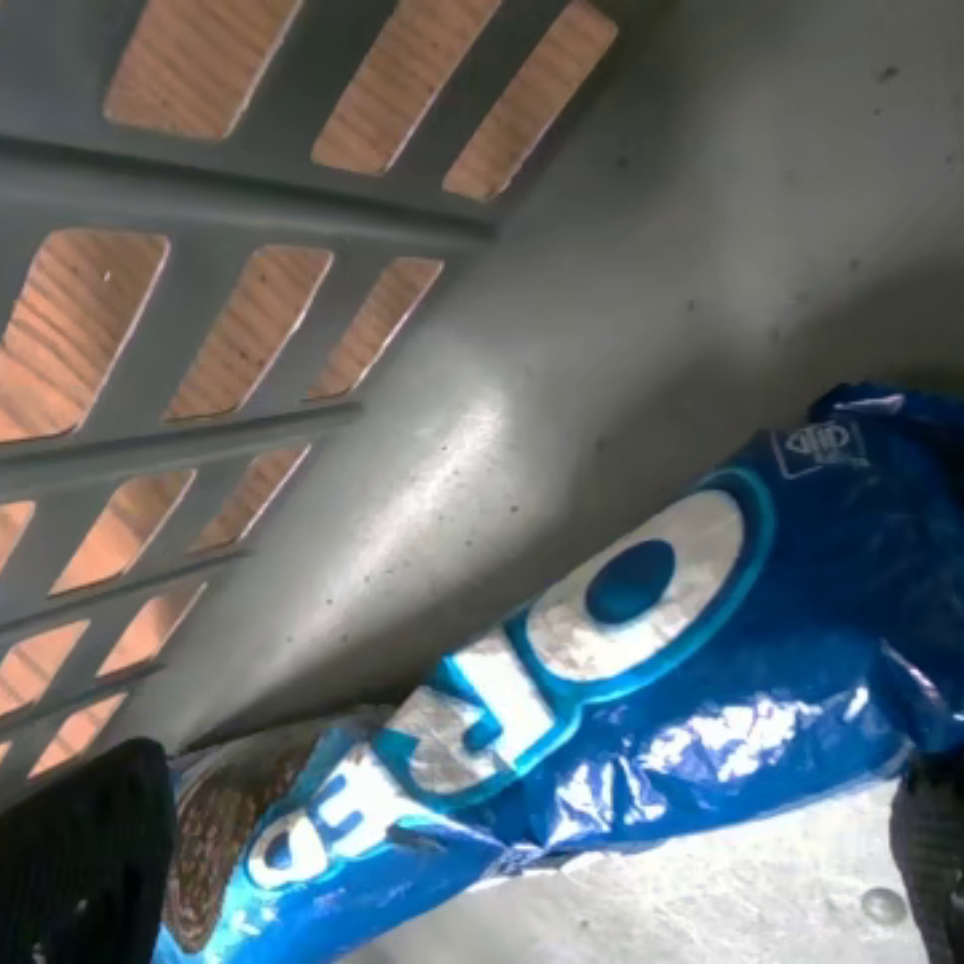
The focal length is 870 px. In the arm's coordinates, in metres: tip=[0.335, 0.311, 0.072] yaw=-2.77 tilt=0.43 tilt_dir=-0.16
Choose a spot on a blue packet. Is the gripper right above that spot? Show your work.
Blue packet: at (684, 668)
Where the gripper would land: (530, 779)
Offset right in the picture ≈ 0.017 m
Offset up in the picture ≈ 0.015 m
Picture right, in the arm's axes = (cos(yaw), sin(yaw)) = (cos(-2.77), sin(-2.77)) = (-0.932, -0.363)
Picture up, in the arm's axes = (-sin(yaw), cos(yaw)) = (0.363, -0.932)
Move = offset right × picture right + offset up × picture up = 0.017 × (-0.932, -0.363) + 0.015 × (0.363, -0.932) = (-0.010, -0.020) m
Target = tip + move = (0.335, 0.311) + (-0.010, -0.020) = (0.325, 0.291) m
Distance to move = √((-0.010)² + (-0.020)²) = 0.022 m
Lined up (within 0.02 m)? 0.022 ≥ 0.02, so no
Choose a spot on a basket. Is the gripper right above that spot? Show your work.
Basket: at (68, 459)
Where the gripper would land: (530, 779)
Offset right in the picture ≈ -0.054 m
Offset up in the picture ≈ 0.034 m
Picture right, in the arm's axes = (cos(yaw), sin(yaw)) = (cos(-2.77), sin(-2.77)) = (-0.932, -0.363)
Picture up, in the arm's axes = (-sin(yaw), cos(yaw)) = (0.363, -0.932)
Move = offset right × picture right + offset up × picture up = -0.054 × (-0.932, -0.363) + 0.034 × (0.363, -0.932) = (0.063, -0.012) m
Target = tip + move = (0.335, 0.311) + (0.063, -0.012) = (0.398, 0.299) m
Distance to move = √(0.063² + (-0.012)²) = 0.064 m
Lined up (within 0.02 m)? 0.064 ≥ 0.02, so no
